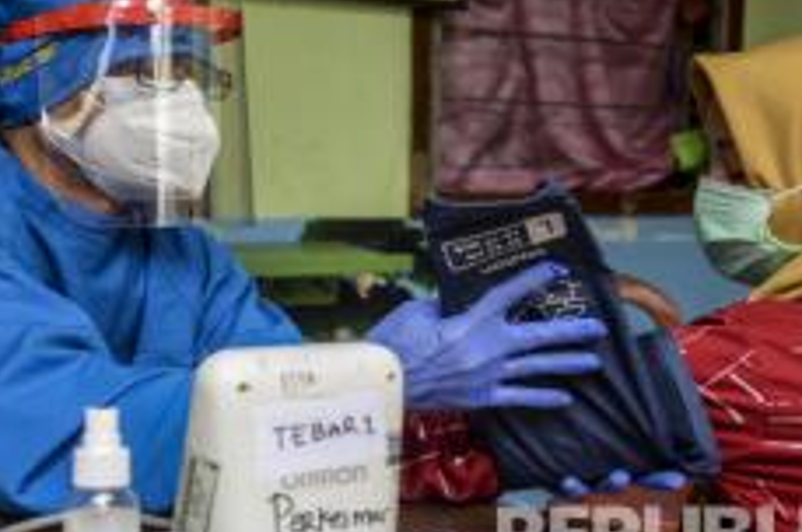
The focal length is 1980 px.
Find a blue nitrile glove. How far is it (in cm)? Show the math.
Position in the image: (488, 348)
Edge pixels: (372, 341), (604, 334)
Span in pixels = √((604 − 372)² + (341 − 334)²) = 232 px
Physical span ≈ 16.7 cm
Distance from the camera = focal length × physical span / span in pixels = 1980 × 16.7 / 232 = 142.5 cm
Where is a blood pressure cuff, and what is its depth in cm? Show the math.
Position in the image: (607, 397)
Edge pixels: (474, 204), (653, 470)
Span in pixels = √((653 − 474)² + (470 − 204)²) = 321 px
Physical span ≈ 23.3 cm
Distance from the camera = focal length × physical span / span in pixels = 1980 × 23.3 / 321 = 143.7 cm
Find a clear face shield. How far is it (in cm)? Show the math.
Position in the image: (138, 96)
Edge pixels: (106, 1), (176, 222)
Span in pixels = √((176 − 106)² + (222 − 1)²) = 232 px
Physical span ≈ 20.0 cm
Distance from the camera = focal length × physical span / span in pixels = 1980 × 20.0 / 232 = 170.7 cm
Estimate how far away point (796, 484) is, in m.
1.53
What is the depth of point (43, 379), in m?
1.50
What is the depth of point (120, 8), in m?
1.68
